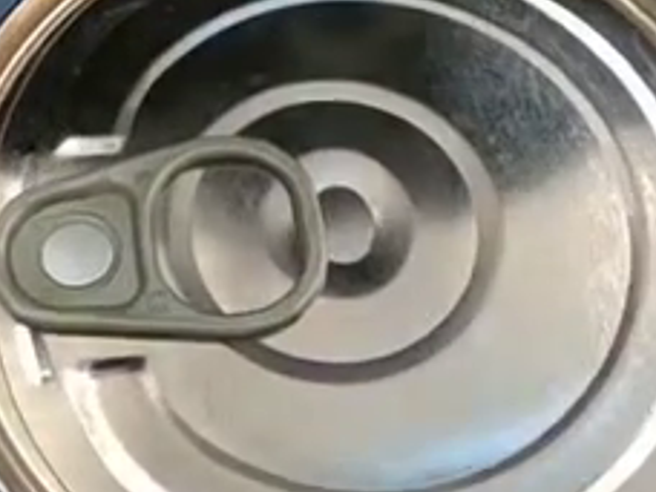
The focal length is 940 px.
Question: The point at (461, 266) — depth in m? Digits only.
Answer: 0.094

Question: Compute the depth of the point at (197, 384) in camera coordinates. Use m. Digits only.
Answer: 0.091

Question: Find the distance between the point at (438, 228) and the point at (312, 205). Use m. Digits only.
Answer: 0.013

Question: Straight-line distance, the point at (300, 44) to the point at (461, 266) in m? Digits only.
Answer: 0.028

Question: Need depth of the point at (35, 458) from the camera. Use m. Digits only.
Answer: 0.085

